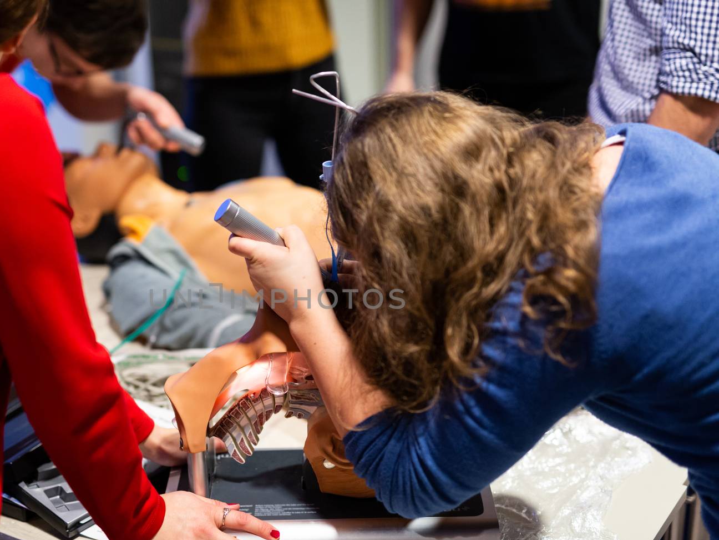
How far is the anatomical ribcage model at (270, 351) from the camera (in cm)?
234.8
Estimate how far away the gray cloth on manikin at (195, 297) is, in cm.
307.5
